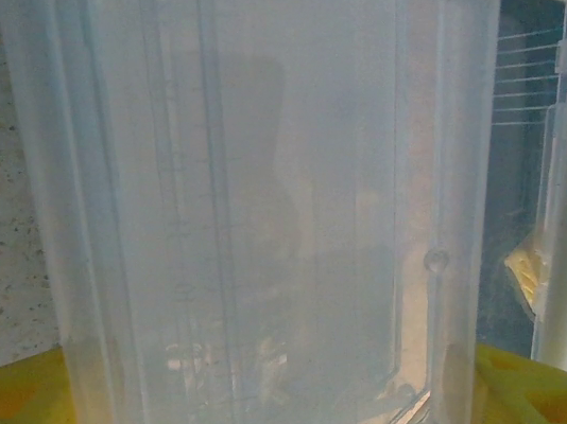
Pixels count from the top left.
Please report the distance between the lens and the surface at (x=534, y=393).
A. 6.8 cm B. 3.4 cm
A
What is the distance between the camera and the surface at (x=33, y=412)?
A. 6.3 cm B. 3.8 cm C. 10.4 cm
A
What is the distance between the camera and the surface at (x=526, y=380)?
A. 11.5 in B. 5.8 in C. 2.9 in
C
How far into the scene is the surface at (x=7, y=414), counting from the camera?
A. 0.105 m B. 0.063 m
B
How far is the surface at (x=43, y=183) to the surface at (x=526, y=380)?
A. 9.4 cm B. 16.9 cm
B
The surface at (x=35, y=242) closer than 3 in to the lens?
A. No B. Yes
A
